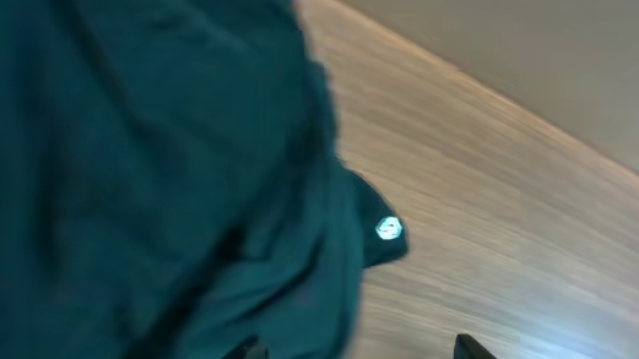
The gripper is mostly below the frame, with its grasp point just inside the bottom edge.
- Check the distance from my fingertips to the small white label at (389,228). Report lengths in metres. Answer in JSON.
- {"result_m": 0.231}
